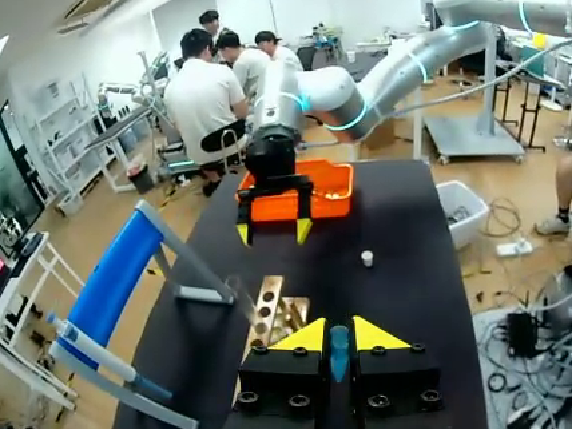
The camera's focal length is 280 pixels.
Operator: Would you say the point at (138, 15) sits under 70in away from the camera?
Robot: No
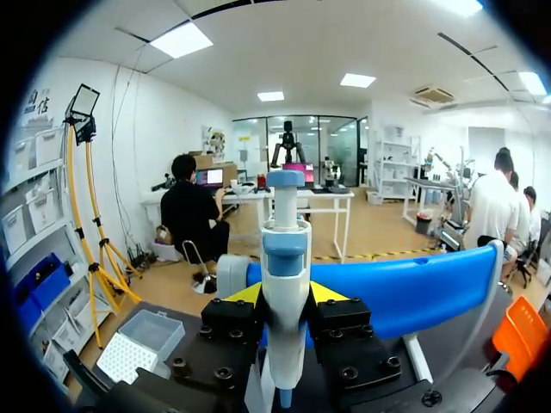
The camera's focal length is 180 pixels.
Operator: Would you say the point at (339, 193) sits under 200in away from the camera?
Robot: Yes
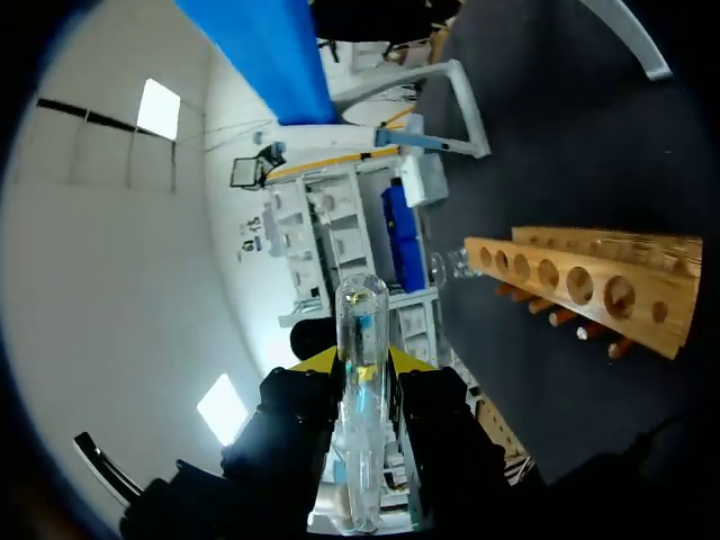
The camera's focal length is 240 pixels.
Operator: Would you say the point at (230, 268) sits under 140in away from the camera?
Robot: Yes
